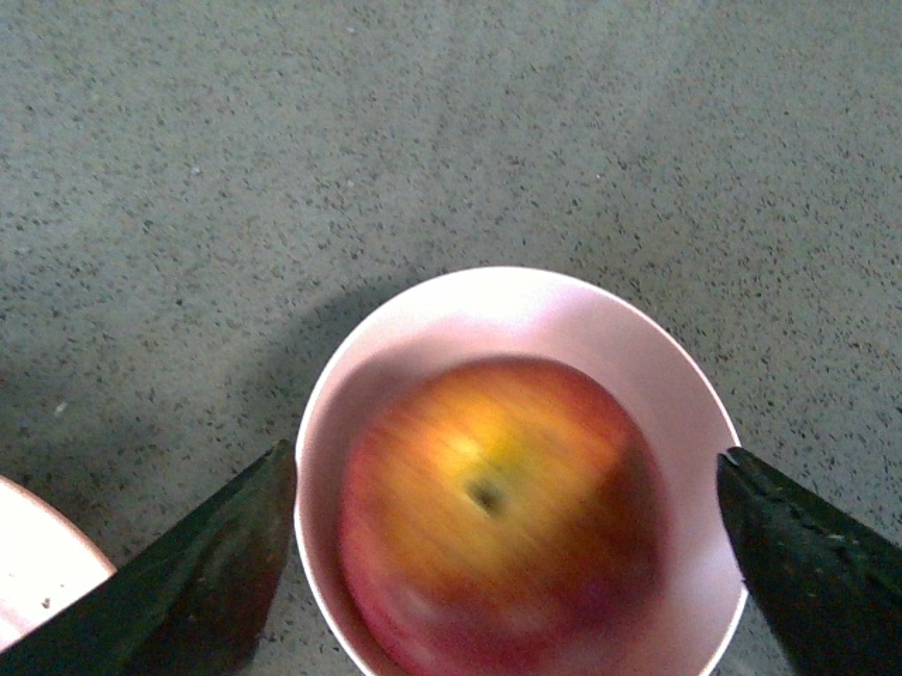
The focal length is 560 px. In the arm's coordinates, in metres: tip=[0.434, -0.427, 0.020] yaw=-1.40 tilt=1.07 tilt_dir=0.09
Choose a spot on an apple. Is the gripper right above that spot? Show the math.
Apple: at (499, 535)
Spot straight below the gripper: (484, 483)
Gap right in the picture ≈ 0.002 m
Gap up in the picture ≈ -0.010 m
Picture right, in the arm's axes = (cos(yaw), sin(yaw)) = (cos(-1.40), sin(-1.40)) = (0.170, -0.985)
Picture up, in the arm's axes = (-sin(yaw), cos(yaw)) = (0.985, 0.170)
Move = gap right * picture right + gap up * picture up = 0.002 * (0.170, -0.985) + (-0.010) * (0.985, 0.170) = (-0.010, -0.004) m
Goal = tip + move = (0.434, -0.427) + (-0.010, -0.004) = (0.424, -0.431) m
Distance to move = sqrt((-0.010)^2 + (-0.004)^2) = 0.011 m
Lined up (within 0.02 m)? 0.011 < 0.02, so yes
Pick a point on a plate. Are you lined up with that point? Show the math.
Plate: at (51, 564)
Spot straight below the gripper: (484, 483)
Gap right in the picture ≈ -0.095 m
Gap up in the picture ≈ -0.011 m
Picture right, in the arm's axes = (cos(yaw), sin(yaw)) = (cos(-1.40), sin(-1.40)) = (0.170, -0.985)
Picture up, in the arm's axes = (-sin(yaw), cos(yaw)) = (0.985, 0.170)
Move = gap right * picture right + gap up * picture up = -0.095 * (0.170, -0.985) + (-0.011) * (0.985, 0.170) = (-0.027, 0.092) m
Goal = tip + move = (0.434, -0.427) + (-0.027, 0.092) = (0.407, -0.335) m
Distance to move = sqrt((-0.027)^2 + 0.092^2) = 0.096 m
Lined up (within 0.02 m)? 0.096 >= 0.02, so no
